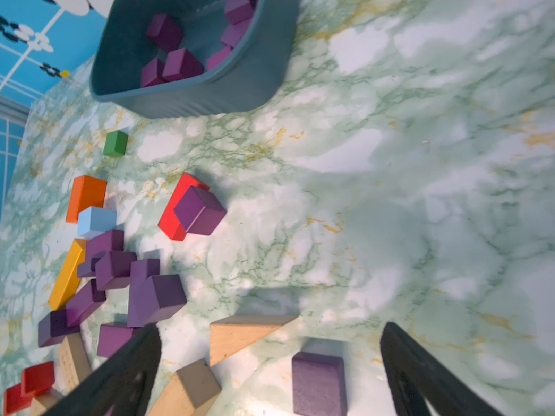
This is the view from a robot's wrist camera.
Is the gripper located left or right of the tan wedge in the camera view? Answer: Right.
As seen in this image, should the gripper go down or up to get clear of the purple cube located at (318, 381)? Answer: Up.
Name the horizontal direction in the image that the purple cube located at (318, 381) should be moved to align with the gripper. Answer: Left.
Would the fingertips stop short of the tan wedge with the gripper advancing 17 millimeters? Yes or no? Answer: Yes.
